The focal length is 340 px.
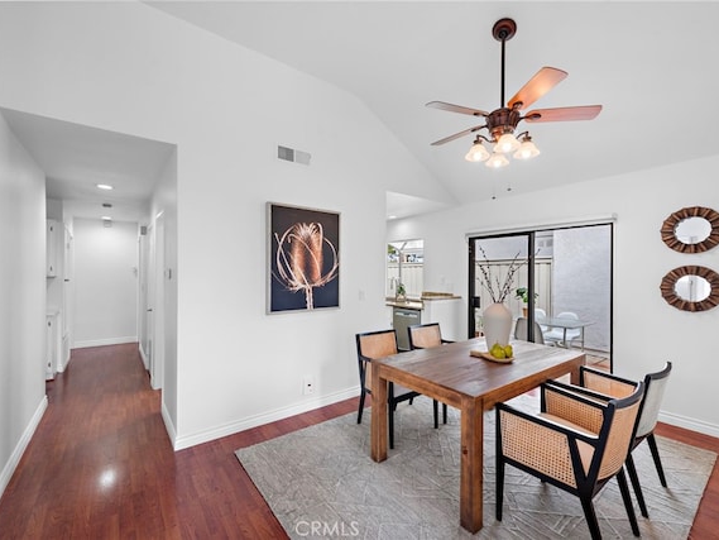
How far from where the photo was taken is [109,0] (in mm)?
2317

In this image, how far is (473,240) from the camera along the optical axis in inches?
188

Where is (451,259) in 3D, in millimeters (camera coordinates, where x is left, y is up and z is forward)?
(-1407, 153, 5009)

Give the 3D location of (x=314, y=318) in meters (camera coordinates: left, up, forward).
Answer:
(0.44, -0.47, 3.36)

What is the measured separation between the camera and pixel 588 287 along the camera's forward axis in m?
4.70

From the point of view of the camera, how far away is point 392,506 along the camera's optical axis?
195cm

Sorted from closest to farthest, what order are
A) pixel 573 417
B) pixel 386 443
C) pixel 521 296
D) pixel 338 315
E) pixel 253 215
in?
pixel 573 417, pixel 386 443, pixel 253 215, pixel 338 315, pixel 521 296

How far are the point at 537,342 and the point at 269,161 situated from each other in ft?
12.5

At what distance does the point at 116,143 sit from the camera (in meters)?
2.59

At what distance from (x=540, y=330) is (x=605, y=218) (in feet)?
5.33

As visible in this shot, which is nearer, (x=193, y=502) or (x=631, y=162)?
(x=193, y=502)

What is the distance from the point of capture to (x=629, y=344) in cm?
319

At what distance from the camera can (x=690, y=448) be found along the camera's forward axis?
2.48m

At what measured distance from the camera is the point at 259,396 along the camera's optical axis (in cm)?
304

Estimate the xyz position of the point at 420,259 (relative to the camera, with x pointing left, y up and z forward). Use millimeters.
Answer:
(-1076, 177, 5815)

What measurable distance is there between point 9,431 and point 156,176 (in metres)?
2.28

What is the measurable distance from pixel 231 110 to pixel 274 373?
7.53 ft

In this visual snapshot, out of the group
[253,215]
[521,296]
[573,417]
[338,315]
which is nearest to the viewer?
[573,417]

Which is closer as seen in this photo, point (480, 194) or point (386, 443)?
point (386, 443)

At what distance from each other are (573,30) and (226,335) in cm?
340

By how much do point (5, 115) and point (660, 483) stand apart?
4.69 metres

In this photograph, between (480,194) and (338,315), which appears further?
(480,194)

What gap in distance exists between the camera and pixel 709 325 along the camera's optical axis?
8.88 feet
